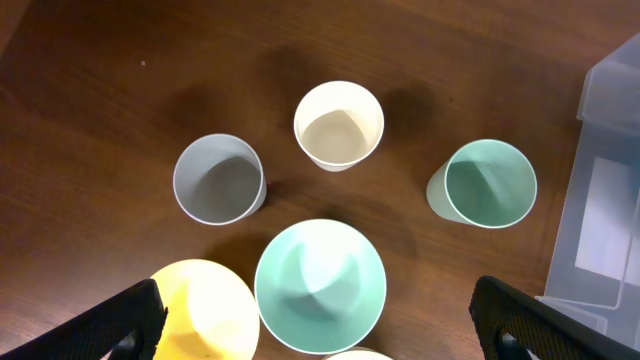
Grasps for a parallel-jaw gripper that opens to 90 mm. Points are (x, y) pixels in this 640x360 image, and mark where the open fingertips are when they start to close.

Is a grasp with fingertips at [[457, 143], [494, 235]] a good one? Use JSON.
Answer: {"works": true}

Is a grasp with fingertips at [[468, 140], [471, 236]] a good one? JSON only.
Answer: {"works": true}

